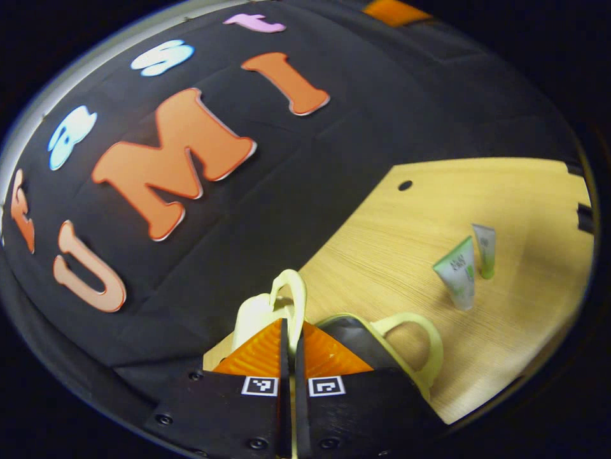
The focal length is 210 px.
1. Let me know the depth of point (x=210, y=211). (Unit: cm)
About 44.5 cm.
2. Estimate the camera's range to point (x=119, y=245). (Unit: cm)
Point (x=119, y=245) sits about 33.4 cm away.
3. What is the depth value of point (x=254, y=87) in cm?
Depth: 41.9 cm.
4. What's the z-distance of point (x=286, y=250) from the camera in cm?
Looks like 56.4 cm.
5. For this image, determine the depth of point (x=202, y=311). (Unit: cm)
About 47.5 cm from the camera.
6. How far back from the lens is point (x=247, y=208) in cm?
I'd estimate 49.0 cm.
